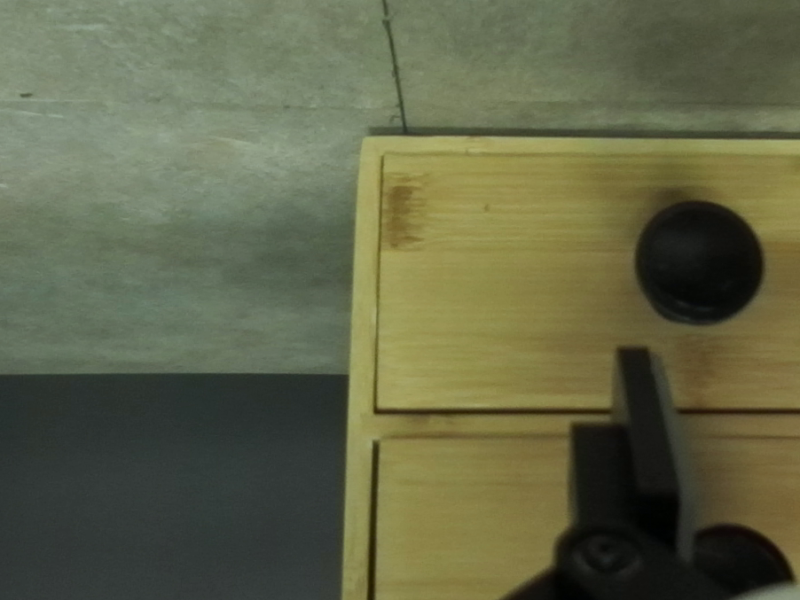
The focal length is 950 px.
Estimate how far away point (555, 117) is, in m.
0.25
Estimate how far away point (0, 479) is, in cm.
54.4
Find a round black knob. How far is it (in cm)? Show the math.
Pixel: (700, 249)
Endpoints: (635, 263), (762, 263)
Size in the image = 762 - 635 = 127 px
Actual size ≈ 3.0 cm
Depth = focal length · actual size / size in the image = 950 · 3.0 / 127 = 22.4 cm
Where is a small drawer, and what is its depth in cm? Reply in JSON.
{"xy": [511, 299], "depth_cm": 23.8}
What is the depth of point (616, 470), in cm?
12.7
